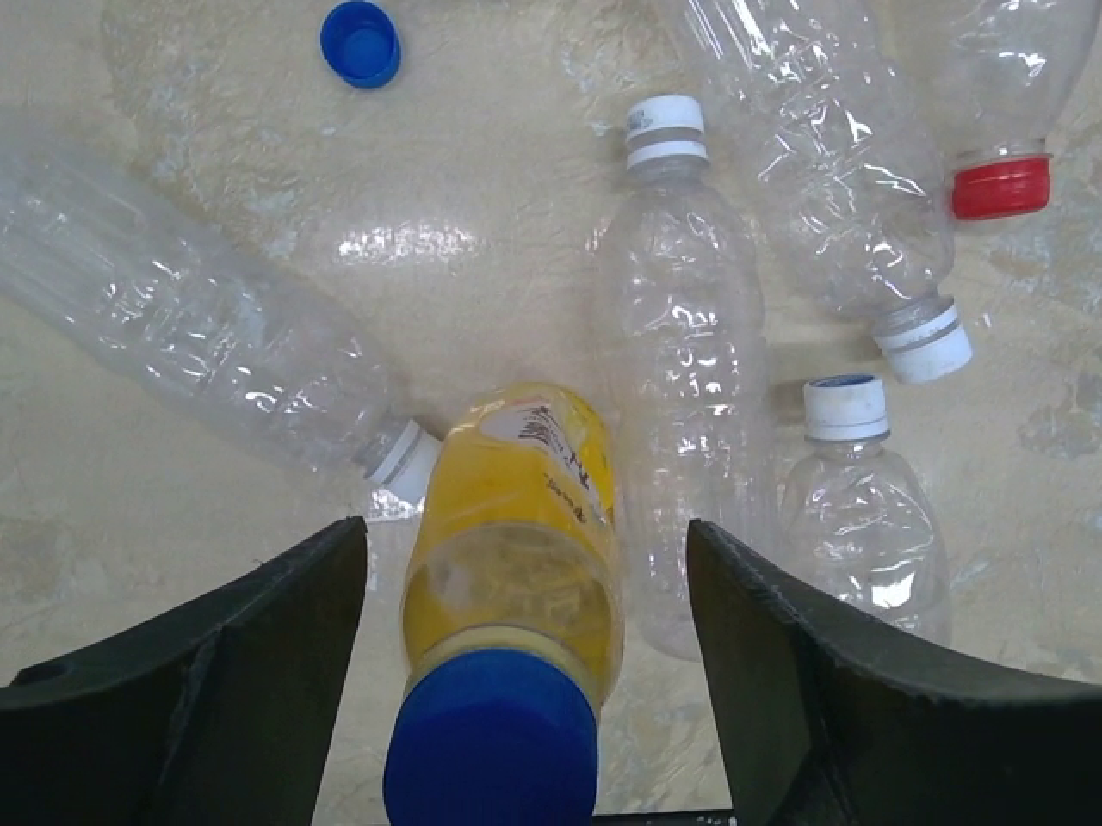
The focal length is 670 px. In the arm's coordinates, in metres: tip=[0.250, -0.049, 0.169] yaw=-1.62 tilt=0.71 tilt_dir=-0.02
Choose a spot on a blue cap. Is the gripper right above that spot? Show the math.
Blue cap: pixel (495, 732)
Spot straight below the gripper: (524, 529)
Error right in the picture ≈ 0.000 m
Error up in the picture ≈ -0.008 m
Picture right, in the arm's axes = (cos(yaw), sin(yaw)) = (cos(-1.62), sin(-1.62)) = (-0.049, -0.999)
Picture up, in the arm's axes = (-sin(yaw), cos(yaw)) = (0.999, -0.049)
Move = error right × picture right + error up × picture up = 0.000 × (-0.049, -0.999) + (-0.008) × (0.999, -0.049) = (-0.008, 0.000) m
Target = tip + move = (0.250, -0.049) + (-0.008, 0.000) = (0.242, -0.049) m
Length of the move = √((-0.008)² + 0.000²) = 0.008 m
Lined up (within 0.02 m)? 0.008 < 0.02, so yes
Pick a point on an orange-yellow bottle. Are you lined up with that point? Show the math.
Orange-yellow bottle: pixel (510, 606)
Spot straight below the gripper: (524, 529)
Error right in the picture ≈ 0.000 m
Error up in the picture ≈ -0.003 m
Picture right, in the arm's axes = (cos(yaw), sin(yaw)) = (cos(-1.62), sin(-1.62)) = (-0.049, -0.999)
Picture up, in the arm's axes = (-sin(yaw), cos(yaw)) = (0.999, -0.049)
Move = error right × picture right + error up × picture up = 0.000 × (-0.049, -0.999) + (-0.003) × (0.999, -0.049) = (-0.003, 0.000) m
Target = tip + move = (0.250, -0.049) + (-0.003, 0.000) = (0.247, -0.049) m
Length of the move = √((-0.003)² + 0.000²) = 0.003 m
Lined up (within 0.02 m)? 0.003 < 0.02, so yes
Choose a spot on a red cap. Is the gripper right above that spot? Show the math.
Red cap: pixel (1008, 188)
Spot straight below the gripper: (524, 529)
Error right in the picture ≈ 0.172 m
Error up in the picture ≈ 0.099 m
Picture right, in the arm's axes = (cos(yaw), sin(yaw)) = (cos(-1.62), sin(-1.62)) = (-0.049, -0.999)
Picture up, in the arm's axes = (-sin(yaw), cos(yaw)) = (0.999, -0.049)
Move = error right × picture right + error up × picture up = 0.172 × (-0.049, -0.999) + 0.099 × (0.999, -0.049) = (0.090, -0.177) m
Target = tip + move = (0.250, -0.049) + (0.090, -0.177) = (0.340, -0.226) m
Length of the move = √(0.090² + (-0.177)²) = 0.199 m
Lined up (within 0.02 m)? 0.199 ≥ 0.02, so no
